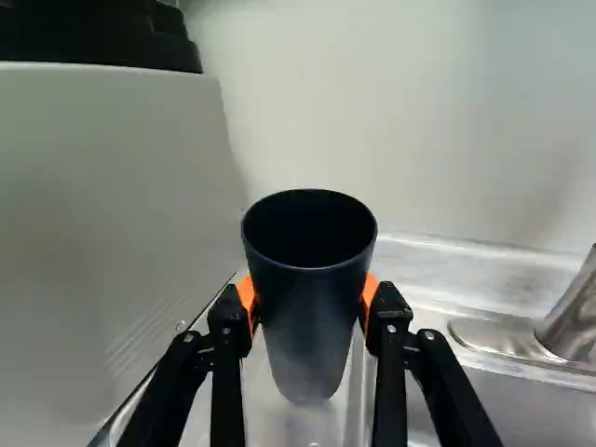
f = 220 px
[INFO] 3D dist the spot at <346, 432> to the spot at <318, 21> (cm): 48
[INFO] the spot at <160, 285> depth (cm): 25
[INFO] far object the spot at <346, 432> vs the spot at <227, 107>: spot at <227, 107>
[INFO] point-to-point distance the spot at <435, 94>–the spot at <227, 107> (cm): 32
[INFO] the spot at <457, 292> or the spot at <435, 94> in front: spot at <435, 94>
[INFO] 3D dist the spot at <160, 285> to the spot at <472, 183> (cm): 43
